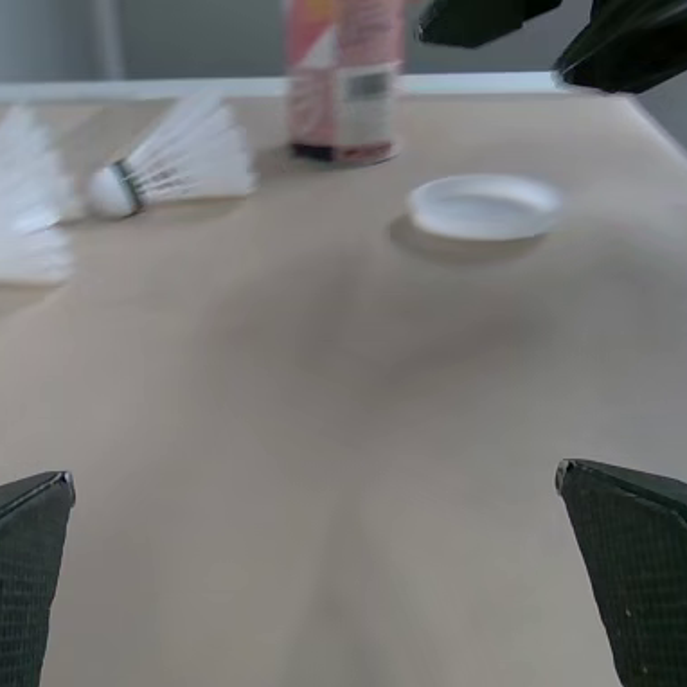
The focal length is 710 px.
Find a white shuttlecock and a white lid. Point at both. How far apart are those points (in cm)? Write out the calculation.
White shuttlecock: pixel (193, 157), depth ≈ 36.0 cm
White lid: pixel (473, 205), depth ≈ 34.6 cm
Gap in the image plane ≈ 14.2 cm
Depth gap = 36.0 − 34.6 = 1.4 cm
Distance = √(gap in the image plane² + depth gap²) = √(14.2² + 1.4²) = 14.3 cm
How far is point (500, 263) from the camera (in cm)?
30.5
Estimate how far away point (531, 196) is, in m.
0.349
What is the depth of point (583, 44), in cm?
21.9
